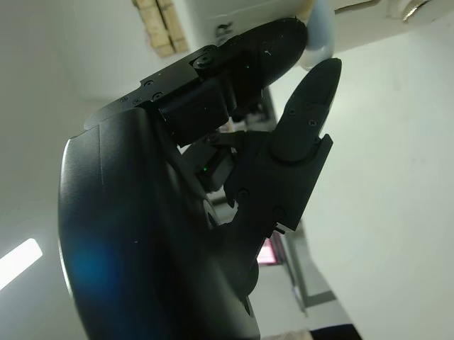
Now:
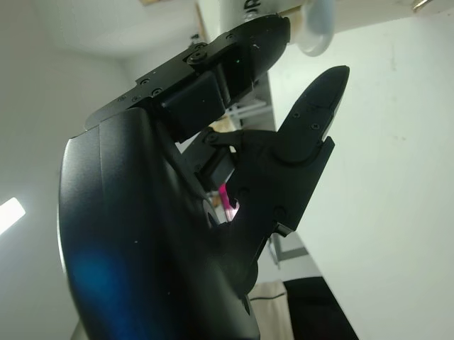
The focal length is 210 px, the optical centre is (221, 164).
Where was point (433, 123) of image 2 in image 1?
[452, 138]
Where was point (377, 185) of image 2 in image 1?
[401, 211]
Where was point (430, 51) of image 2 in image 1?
[434, 62]
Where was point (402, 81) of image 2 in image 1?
[409, 97]
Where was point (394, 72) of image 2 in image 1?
[398, 89]
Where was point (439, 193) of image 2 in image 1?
out of view
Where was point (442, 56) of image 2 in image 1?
[447, 66]
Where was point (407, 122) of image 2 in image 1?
[422, 140]
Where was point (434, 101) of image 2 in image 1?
[448, 114]
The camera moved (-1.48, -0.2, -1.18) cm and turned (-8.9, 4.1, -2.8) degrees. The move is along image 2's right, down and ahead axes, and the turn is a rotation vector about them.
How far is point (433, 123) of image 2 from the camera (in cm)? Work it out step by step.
In image 1: (452, 138)
Lens distortion: too large to triangulate
Depth by eye ≈ 17.9 cm
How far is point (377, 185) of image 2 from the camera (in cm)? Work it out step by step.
In image 1: (401, 211)
Lens distortion: small
Without the rotation = (401, 211) rotated by (8.9, -4.1, 2.8) degrees = (371, 184)
Disparity in x = 371 - 377 = -6 px, too small to triangulate
Depth by eye ≈ 27.0 cm
